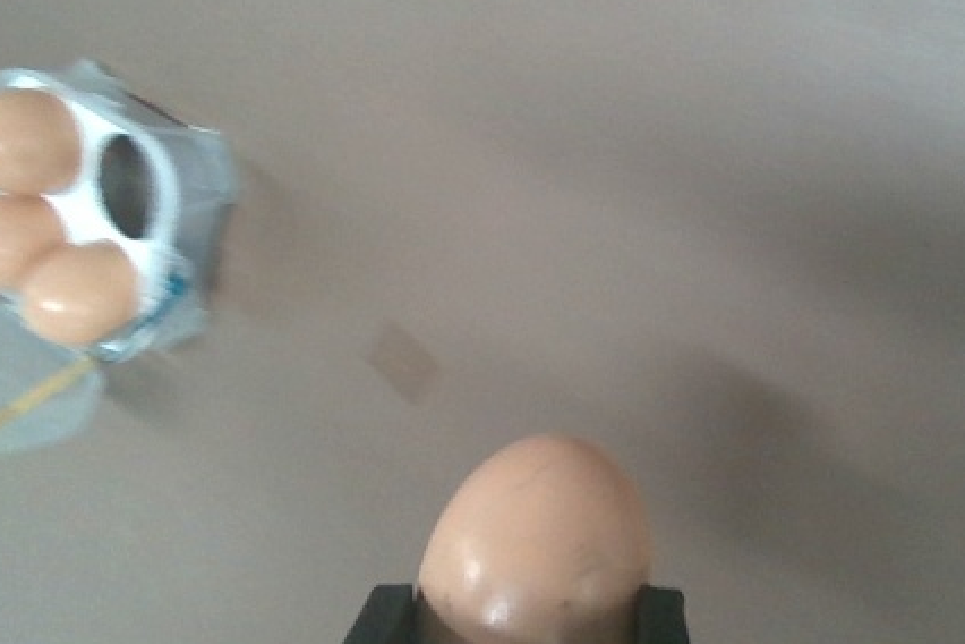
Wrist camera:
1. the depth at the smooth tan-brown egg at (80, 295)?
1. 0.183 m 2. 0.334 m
2.
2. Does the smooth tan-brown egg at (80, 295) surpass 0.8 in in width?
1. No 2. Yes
2.
